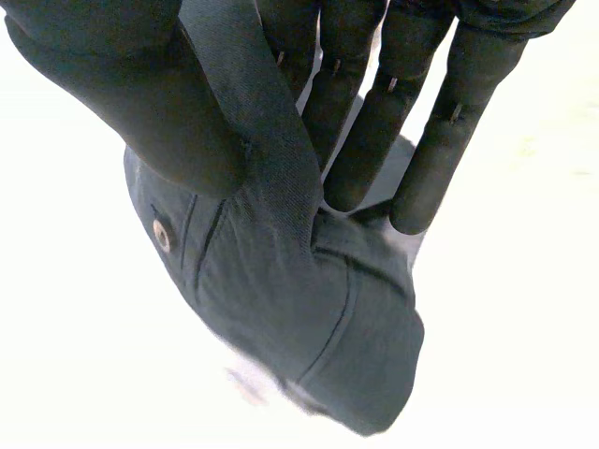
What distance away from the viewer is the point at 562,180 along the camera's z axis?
539 millimetres

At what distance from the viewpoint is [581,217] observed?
1.707ft

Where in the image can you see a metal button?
[164, 234]

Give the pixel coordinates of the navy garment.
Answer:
[309, 318]

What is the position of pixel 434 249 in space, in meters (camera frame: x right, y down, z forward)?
(0.176, 0.035, 0.468)

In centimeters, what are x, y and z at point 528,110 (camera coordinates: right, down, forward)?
(36.5, -17.4, 57.4)

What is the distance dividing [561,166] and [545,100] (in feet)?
0.346

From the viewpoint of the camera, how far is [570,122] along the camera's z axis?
1.739 ft

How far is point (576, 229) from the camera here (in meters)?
0.525

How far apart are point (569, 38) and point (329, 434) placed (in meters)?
0.620

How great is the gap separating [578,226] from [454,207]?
186 millimetres

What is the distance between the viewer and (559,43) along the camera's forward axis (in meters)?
0.541

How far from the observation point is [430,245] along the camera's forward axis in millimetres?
467

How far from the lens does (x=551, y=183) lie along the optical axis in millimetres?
549

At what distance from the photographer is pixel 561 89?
539mm
